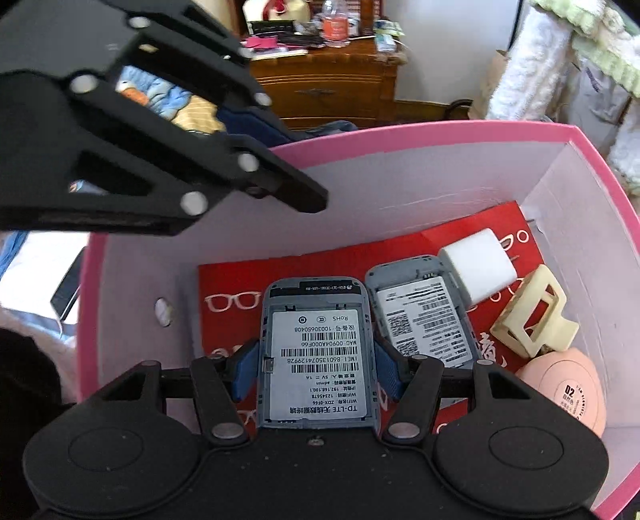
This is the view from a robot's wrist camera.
How much distance lies between the surface at x=231, y=77 and the grey router seen at x=316, y=352, point to point? Reply in plain English. About 4.8 inches apart.
Depth of the surface at x=168, y=325 minus depth of the surface at x=231, y=77? Reply in plain English. Roughly 2.8 inches.
which is nearer, the surface at x=149, y=300 or the surface at x=389, y=88
Reply in plain English. The surface at x=149, y=300, it seems.
camera distance: the surface at x=404, y=111 less than the surface at x=301, y=395? No.
What's the length of the vector from the surface at x=149, y=300 to the surface at x=250, y=111? Reply in plain English. About 4.4 inches, straight-line.
